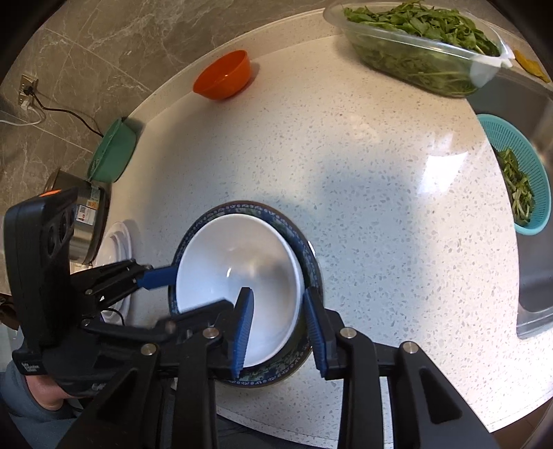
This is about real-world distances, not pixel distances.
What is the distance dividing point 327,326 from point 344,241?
0.102 meters

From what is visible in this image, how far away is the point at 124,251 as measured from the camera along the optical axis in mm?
300

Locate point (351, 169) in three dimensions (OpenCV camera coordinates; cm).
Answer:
(6.8, -6.5, 18.0)

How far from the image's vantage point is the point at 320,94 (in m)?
0.212

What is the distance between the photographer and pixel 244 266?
0.570 feet

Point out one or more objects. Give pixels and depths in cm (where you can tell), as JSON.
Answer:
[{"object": "orange bowl", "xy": [223, 74]}, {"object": "green basket", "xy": [112, 155], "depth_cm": 37.8}, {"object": "white bowl", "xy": [238, 273], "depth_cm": 17.6}, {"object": "steel pot", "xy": [86, 221]}, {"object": "teal colander", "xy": [518, 173]}, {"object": "blue patterned bowl", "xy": [311, 263], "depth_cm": 13.3}]

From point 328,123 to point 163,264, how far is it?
0.279m

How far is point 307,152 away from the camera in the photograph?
204 mm

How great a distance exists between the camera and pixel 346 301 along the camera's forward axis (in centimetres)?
16.0

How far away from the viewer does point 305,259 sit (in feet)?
0.444

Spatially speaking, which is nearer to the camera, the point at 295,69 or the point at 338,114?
the point at 338,114

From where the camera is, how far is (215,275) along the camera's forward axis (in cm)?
17.5

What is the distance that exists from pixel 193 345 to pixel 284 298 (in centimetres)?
9.5

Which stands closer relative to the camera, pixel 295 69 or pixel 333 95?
pixel 333 95

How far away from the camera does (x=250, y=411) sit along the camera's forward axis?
0.172 m

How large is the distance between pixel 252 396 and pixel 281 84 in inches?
15.43

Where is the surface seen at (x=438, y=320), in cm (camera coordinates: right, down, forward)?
(12.7, 6.4, 12.2)

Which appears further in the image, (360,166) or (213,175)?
(213,175)
